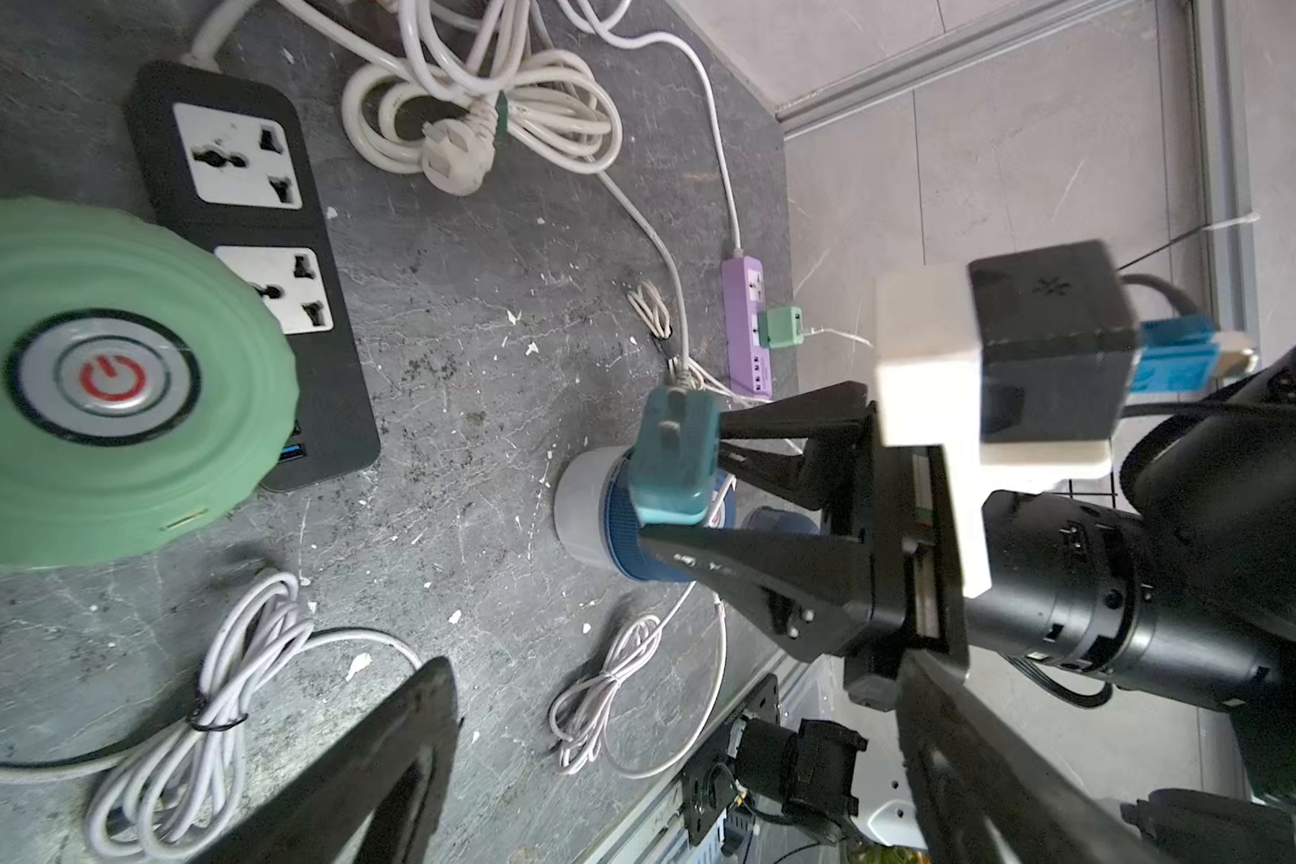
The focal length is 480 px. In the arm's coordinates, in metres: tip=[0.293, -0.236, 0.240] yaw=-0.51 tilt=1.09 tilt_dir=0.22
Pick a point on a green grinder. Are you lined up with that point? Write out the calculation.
Green grinder: at (140, 355)
Where the gripper would land, going straight down: (293, 582)
Offset right in the picture ≈ -0.067 m
Offset up in the picture ≈ 0.067 m
Picture right, in the arm's axes = (cos(yaw), sin(yaw)) = (cos(-0.51), sin(-0.51)) = (0.873, -0.488)
Picture up, in the arm's axes = (-sin(yaw), cos(yaw)) = (0.488, 0.873)
Move = offset right × picture right + offset up × picture up = -0.067 × (0.873, -0.488) + 0.067 × (0.488, 0.873) = (-0.026, 0.091) m
Target = tip + move = (0.293, -0.236) + (-0.026, 0.091) = (0.267, -0.145) m
Distance to move = √((-0.026)² + 0.091²) = 0.095 m
Lined up (within 0.02 m)? 0.095 ≥ 0.02, so no
